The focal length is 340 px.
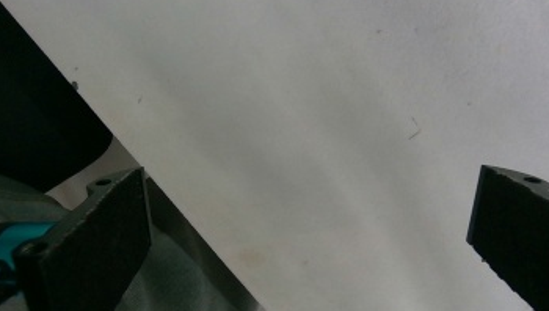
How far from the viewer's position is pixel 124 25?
0.411 ft

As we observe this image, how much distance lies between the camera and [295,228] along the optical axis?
143mm

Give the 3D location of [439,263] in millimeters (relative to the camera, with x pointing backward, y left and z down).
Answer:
(-145, -71, 46)

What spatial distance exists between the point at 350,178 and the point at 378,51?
49mm

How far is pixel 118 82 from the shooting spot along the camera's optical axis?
0.428ft

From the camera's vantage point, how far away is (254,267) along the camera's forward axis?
5.85 inches

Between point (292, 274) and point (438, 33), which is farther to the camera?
point (292, 274)

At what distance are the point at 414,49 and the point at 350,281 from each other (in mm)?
99

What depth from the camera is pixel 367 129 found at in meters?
0.132

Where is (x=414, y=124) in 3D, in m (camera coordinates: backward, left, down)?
(-0.131, -0.054, -0.012)

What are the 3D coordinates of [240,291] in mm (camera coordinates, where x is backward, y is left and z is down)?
(-209, 21, 85)

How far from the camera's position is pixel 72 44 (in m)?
0.127

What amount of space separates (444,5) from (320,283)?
119 mm

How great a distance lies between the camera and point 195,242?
19.9cm

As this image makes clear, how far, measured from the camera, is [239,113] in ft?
0.433

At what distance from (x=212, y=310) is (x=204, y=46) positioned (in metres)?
0.147

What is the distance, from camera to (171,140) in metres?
0.136

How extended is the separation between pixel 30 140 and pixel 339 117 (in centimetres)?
23.1

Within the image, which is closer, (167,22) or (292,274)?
(167,22)

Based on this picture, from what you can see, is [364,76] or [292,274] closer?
[364,76]
